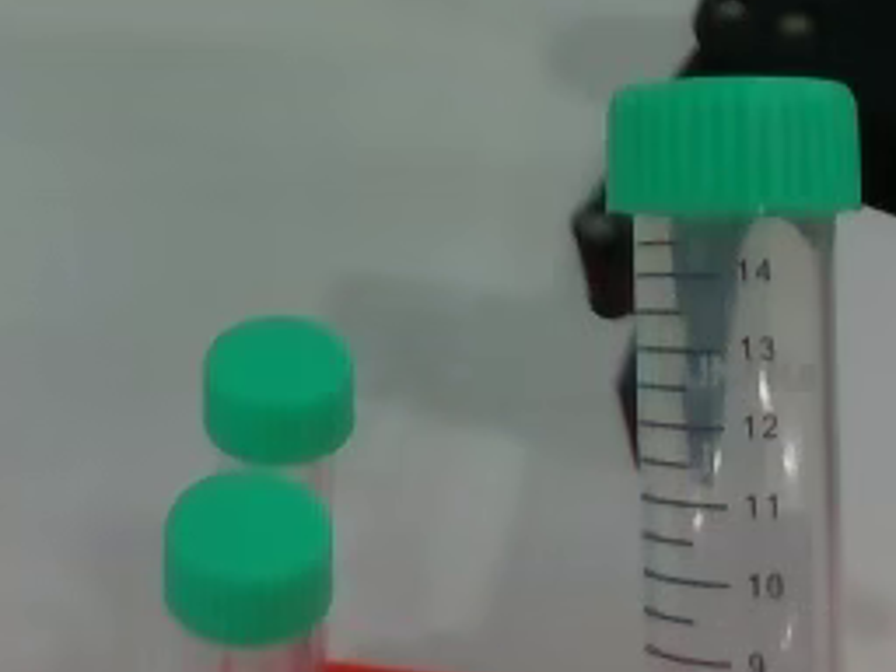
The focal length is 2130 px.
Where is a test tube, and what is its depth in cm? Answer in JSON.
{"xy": [250, 530], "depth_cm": 25.8}
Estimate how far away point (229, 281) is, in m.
0.513
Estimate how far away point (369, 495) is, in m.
0.446
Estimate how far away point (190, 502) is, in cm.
26.3
